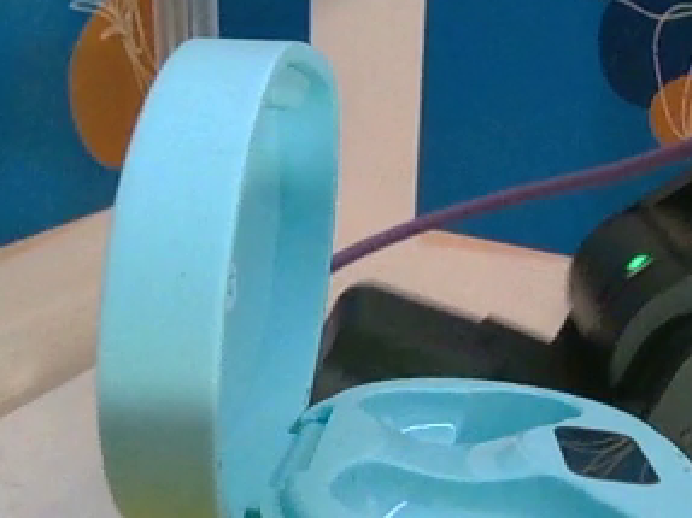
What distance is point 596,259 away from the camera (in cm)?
29.7

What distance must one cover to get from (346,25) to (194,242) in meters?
0.785

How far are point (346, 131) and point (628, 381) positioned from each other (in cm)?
62.0

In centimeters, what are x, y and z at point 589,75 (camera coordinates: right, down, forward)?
(19.2, -14.4, 72.6)

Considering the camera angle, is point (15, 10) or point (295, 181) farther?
point (15, 10)

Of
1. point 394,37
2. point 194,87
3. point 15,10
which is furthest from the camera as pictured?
point 394,37

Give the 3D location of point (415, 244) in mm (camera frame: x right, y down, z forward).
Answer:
(64, -13, 853)

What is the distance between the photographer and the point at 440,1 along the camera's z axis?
77.4 centimetres

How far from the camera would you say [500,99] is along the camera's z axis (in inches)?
30.36

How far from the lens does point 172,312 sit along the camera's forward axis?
0.216 ft

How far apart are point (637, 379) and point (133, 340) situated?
0.216m

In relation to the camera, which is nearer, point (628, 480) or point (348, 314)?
point (628, 480)

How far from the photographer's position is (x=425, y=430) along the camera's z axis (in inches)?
3.88

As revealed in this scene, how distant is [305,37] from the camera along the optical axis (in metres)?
0.850

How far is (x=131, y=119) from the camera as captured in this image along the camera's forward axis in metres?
0.882

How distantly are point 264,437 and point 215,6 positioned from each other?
0.836m

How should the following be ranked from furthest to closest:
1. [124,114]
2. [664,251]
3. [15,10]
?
[124,114] → [15,10] → [664,251]

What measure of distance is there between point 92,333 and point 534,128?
434 mm

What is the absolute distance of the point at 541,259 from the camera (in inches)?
31.28

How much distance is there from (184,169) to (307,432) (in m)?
0.032

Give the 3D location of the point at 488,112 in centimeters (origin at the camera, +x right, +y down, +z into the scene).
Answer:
(11.9, -12.3, 78.0)

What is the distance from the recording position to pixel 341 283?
2.968ft

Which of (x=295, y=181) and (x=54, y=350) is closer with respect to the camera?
(x=295, y=181)
